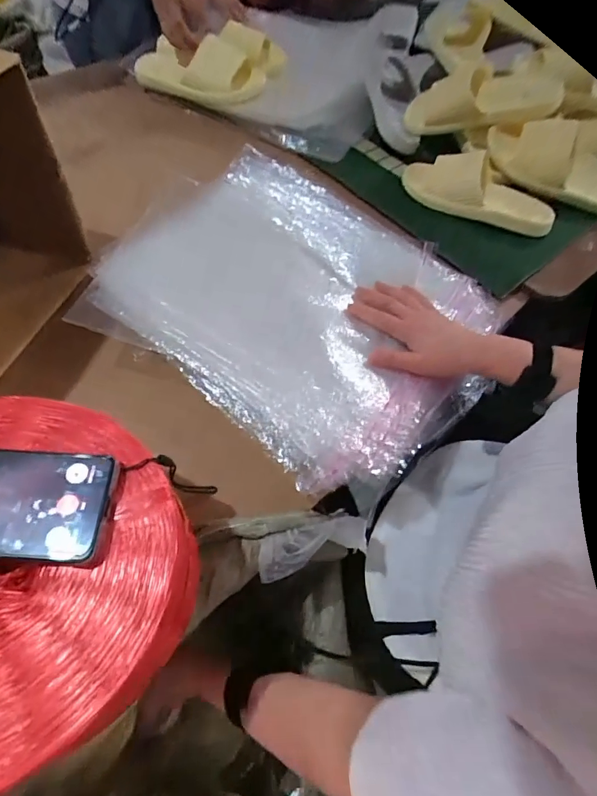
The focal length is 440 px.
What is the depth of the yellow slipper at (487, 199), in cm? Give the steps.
Edges: (404, 171), (554, 213)
Physical size parallel to the image plane ≈ 25.7 cm
Size in pixels = √((554 − 404)² + (213 − 171)²) = 156 px
Depth = focal length × physical size ÷ size in pixels = 440 × 25.7 ÷ 156 = 72.5 cm
